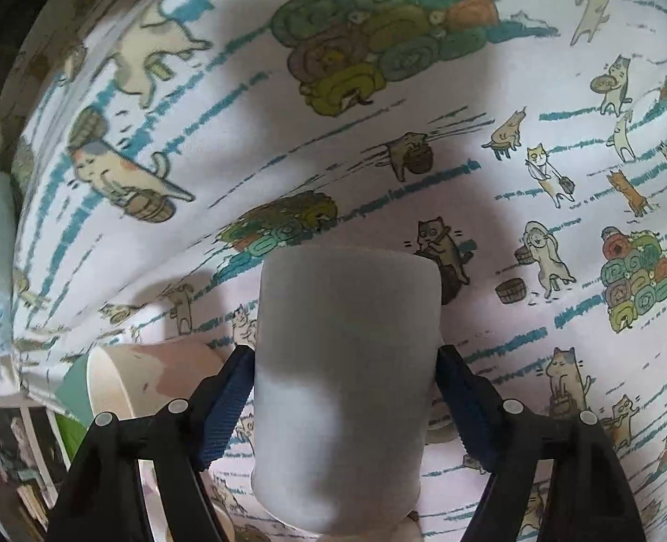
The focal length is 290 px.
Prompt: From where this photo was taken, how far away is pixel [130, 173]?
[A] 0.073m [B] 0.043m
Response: A

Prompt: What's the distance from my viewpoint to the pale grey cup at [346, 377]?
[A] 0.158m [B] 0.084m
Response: B

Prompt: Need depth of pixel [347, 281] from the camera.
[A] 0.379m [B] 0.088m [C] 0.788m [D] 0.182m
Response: B

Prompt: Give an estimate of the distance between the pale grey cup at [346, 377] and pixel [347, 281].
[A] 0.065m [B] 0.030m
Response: B

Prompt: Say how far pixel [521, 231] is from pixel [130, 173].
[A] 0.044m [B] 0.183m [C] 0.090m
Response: B

